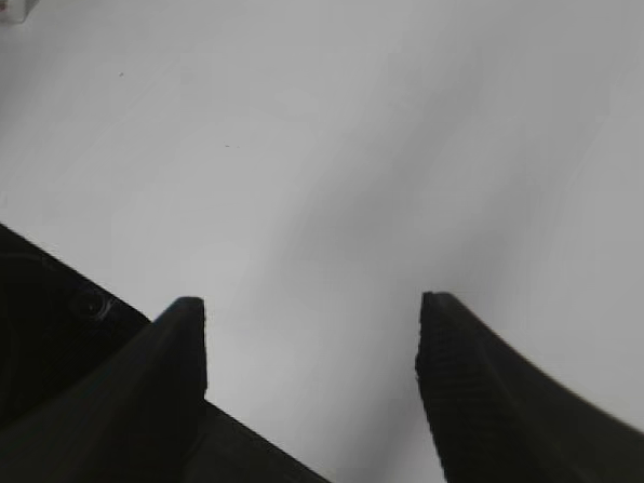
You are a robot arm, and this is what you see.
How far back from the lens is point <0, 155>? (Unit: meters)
Close to 0.371 m.
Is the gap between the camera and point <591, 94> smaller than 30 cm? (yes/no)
no
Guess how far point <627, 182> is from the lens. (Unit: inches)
Estimated at 16.1 in.
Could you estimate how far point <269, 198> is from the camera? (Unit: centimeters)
Maybe 38.5 cm.
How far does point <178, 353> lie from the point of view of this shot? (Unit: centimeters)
9.8 cm from the camera.
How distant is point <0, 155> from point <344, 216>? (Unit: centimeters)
Around 24.5 cm, point to point.
